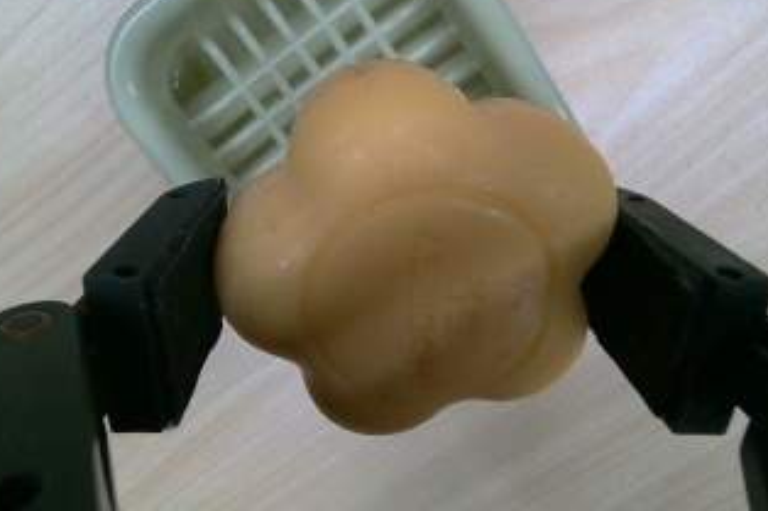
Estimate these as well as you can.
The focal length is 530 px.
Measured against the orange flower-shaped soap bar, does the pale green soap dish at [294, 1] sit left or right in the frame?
Left.

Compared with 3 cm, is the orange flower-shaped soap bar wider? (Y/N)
Y.

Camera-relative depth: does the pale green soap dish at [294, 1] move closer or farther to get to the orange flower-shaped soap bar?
Closer.

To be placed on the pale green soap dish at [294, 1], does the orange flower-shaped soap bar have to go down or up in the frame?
Up.

